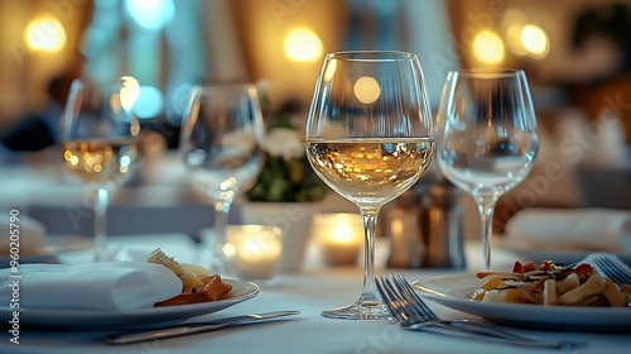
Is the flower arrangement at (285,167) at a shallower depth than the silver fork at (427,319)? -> No.
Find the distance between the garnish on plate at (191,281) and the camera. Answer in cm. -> Approx. 127.1 centimetres.
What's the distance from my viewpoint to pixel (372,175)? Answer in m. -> Approx. 1.315 metres.
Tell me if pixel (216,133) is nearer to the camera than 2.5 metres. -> Yes.
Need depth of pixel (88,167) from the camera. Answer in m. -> Approx. 1.778 metres.
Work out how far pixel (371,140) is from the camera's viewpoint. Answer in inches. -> Approx. 51.5 inches.
